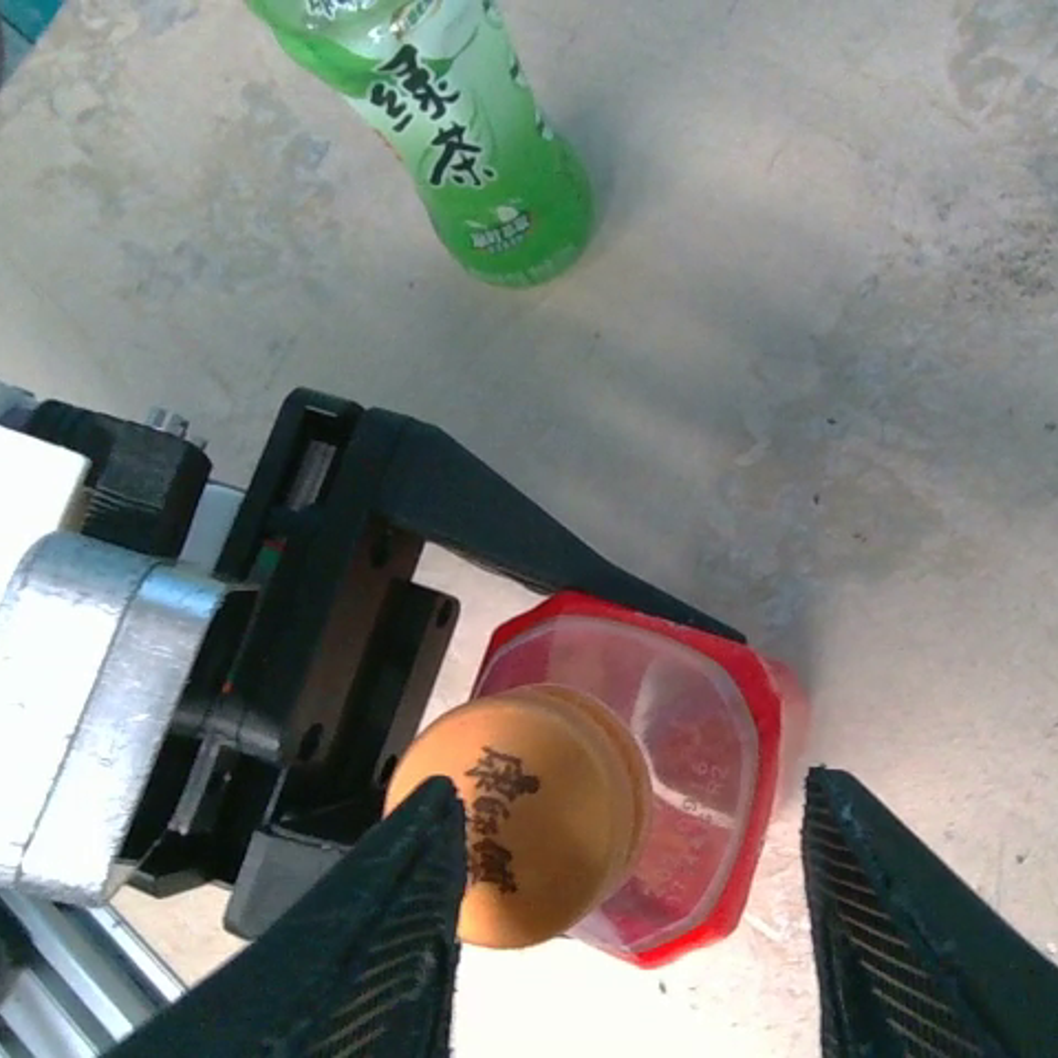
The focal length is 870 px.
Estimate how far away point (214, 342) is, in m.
0.414
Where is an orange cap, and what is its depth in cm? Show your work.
Position in the image: (545, 770)
Edges: (468, 703), (590, 911)
Size in the image = sqrt((590 - 468)^2 + (911 - 703)^2) = 241 px
True size: about 3.0 cm
Depth = focal length * true size / size in the image = 870 * 3.0 / 241 = 10.8 cm
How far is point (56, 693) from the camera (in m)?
0.103
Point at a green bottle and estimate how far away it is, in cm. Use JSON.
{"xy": [428, 67], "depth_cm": 25.5}
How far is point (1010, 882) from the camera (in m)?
0.282
